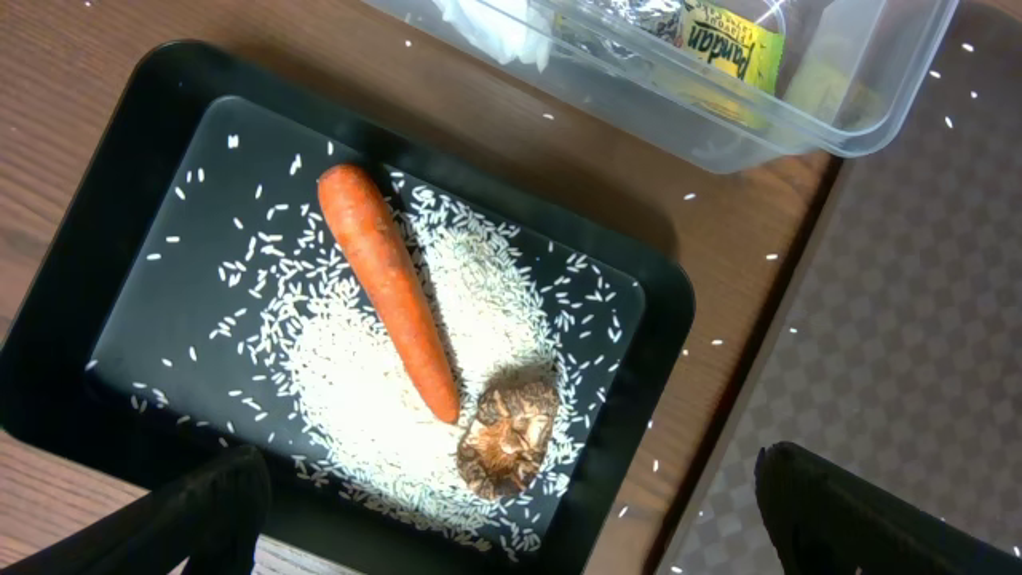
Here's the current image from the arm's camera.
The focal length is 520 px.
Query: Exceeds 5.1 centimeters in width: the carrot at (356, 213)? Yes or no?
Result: no
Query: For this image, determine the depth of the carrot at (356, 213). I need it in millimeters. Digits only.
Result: 239
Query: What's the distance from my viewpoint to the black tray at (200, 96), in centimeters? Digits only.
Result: 25.1
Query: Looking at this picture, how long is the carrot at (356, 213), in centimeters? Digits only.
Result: 12.9
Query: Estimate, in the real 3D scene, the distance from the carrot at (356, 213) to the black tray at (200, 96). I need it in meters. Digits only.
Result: 0.101
